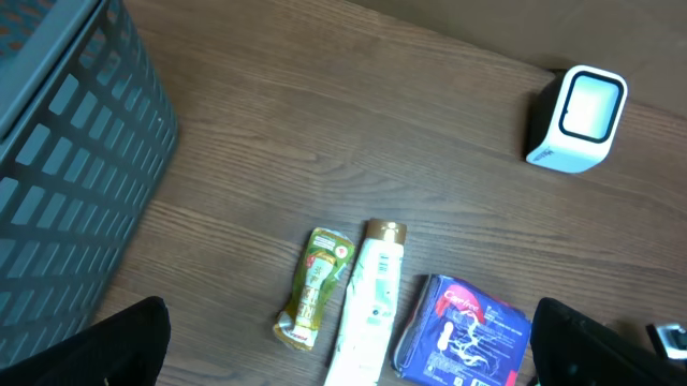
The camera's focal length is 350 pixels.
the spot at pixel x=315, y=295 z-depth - 38.2cm
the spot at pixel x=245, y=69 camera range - 49.3cm
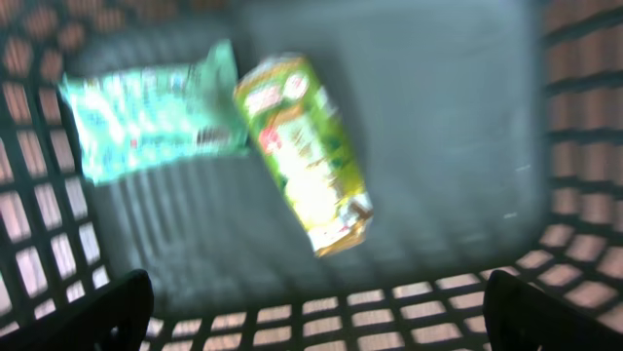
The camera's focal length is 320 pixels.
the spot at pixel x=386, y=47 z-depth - 24.4cm
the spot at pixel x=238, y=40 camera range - 24.0cm
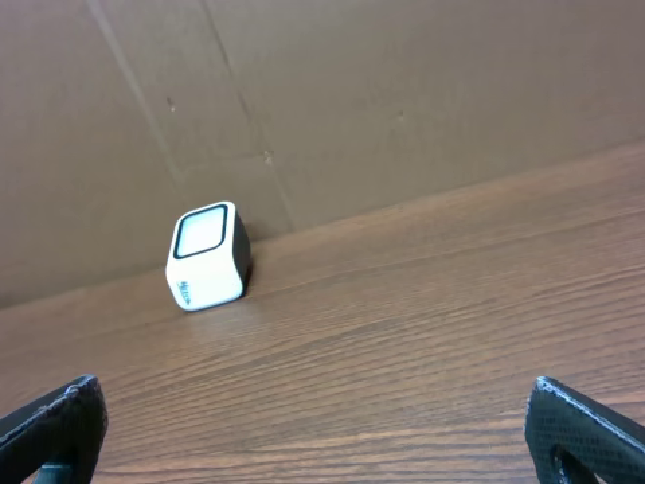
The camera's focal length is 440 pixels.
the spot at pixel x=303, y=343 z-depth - 41.4cm
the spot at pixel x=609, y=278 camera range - 35.6cm
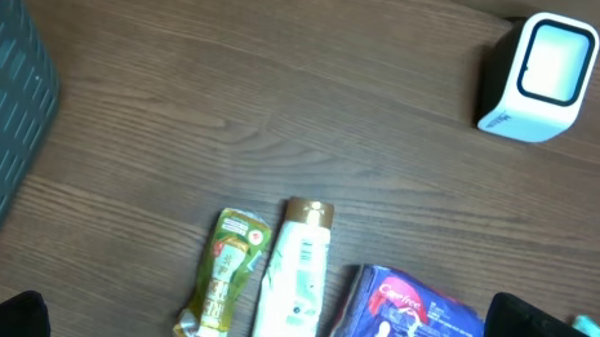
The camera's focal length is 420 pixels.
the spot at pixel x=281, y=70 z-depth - 49.8cm
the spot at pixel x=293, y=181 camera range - 47.1cm
